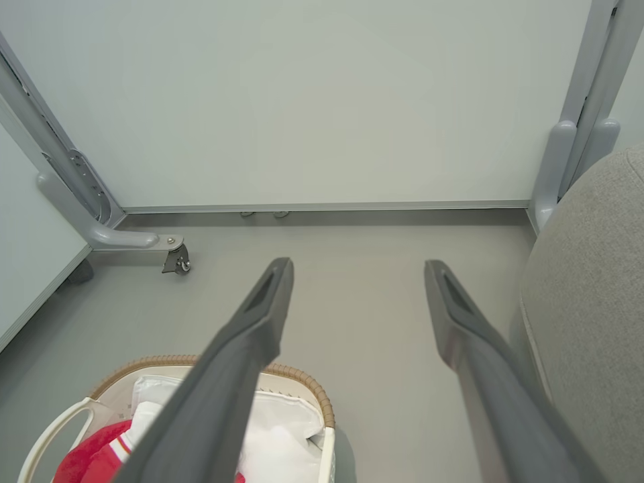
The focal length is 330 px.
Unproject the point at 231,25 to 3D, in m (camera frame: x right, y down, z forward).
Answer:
(-0.139, -0.333, 0.508)

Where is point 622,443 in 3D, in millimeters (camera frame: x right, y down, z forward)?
(208, 140, 205)

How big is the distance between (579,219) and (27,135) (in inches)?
33.76

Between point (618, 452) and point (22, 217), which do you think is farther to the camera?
point (22, 217)

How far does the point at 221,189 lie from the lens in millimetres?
739

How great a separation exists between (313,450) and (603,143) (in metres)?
0.636

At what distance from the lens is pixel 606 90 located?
46.2cm

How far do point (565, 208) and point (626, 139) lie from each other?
0.336m

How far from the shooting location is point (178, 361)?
40.4 cm

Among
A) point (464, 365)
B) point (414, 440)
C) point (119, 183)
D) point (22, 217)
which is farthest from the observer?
point (119, 183)

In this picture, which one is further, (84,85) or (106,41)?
(84,85)

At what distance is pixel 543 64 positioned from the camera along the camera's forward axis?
0.458m

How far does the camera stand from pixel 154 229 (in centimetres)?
89.0

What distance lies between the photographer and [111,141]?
703 mm

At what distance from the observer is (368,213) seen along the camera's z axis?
2.569 feet

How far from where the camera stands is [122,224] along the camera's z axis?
0.922 metres

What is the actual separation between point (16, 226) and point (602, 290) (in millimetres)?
843

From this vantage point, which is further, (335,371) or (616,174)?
(335,371)

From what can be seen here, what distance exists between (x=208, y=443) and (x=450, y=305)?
0.063 meters

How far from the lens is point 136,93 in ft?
2.024

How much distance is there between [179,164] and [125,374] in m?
0.448

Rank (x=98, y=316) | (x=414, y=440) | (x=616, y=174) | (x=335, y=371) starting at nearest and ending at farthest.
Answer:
(x=616, y=174), (x=414, y=440), (x=335, y=371), (x=98, y=316)

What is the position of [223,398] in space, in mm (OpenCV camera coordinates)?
(-20, 31, 67)
